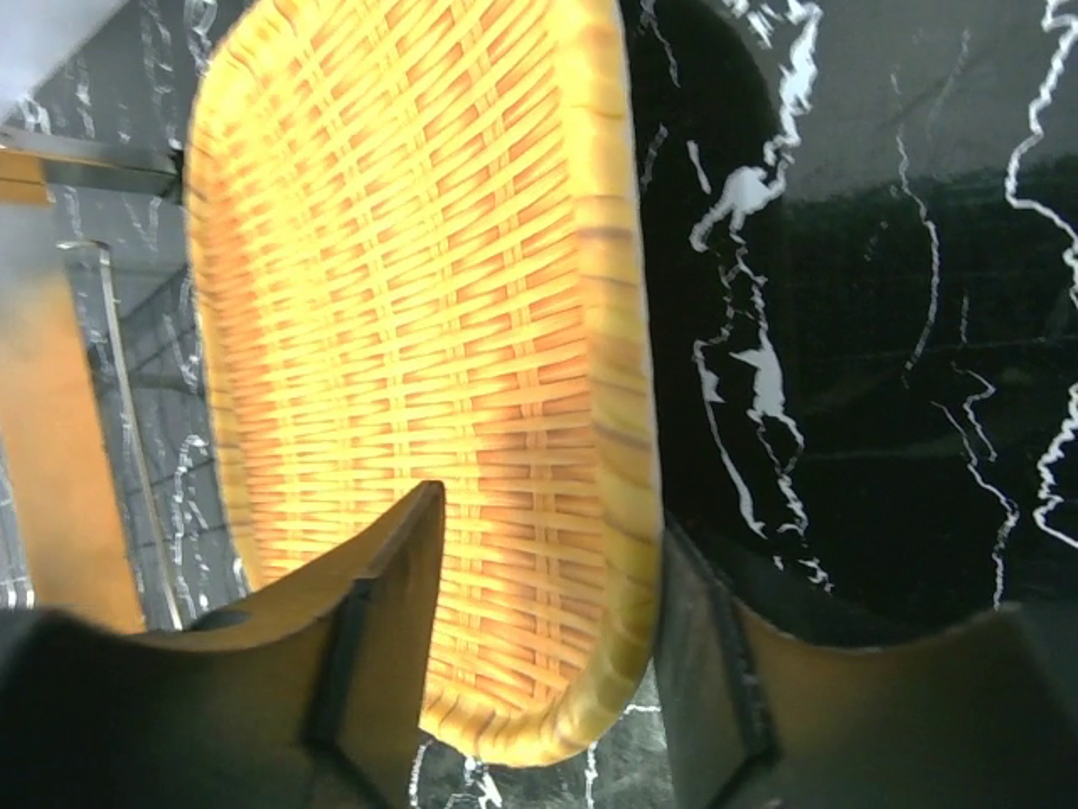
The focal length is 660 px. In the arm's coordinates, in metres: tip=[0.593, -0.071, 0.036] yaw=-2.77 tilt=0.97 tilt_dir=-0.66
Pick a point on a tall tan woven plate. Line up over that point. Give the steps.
Tall tan woven plate: pixel (416, 260)
Going straight down, the gripper lands at: (540, 496)
Gap right in the picture ≈ -0.043 m
Gap up in the picture ≈ 0.058 m
Picture right, in the arm's axes = (cos(yaw), sin(yaw)) = (cos(-2.77), sin(-2.77)) = (-0.932, -0.363)
Picture up, in the arm's axes = (-sin(yaw), cos(yaw)) = (0.363, -0.932)
Move = gap right × picture right + gap up × picture up = -0.043 × (-0.932, -0.363) + 0.058 × (0.363, -0.932) = (0.061, -0.038) m
Goal = tip + move = (0.593, -0.071) + (0.061, -0.038) = (0.654, -0.109) m
Distance to move = √(0.061² + (-0.038)²) = 0.072 m
Lined up before moving (within 0.02 m)? 0.072 ≥ 0.02, so no
